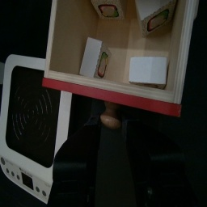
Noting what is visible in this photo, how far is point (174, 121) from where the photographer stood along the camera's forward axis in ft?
0.45

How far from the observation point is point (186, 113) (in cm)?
13.4
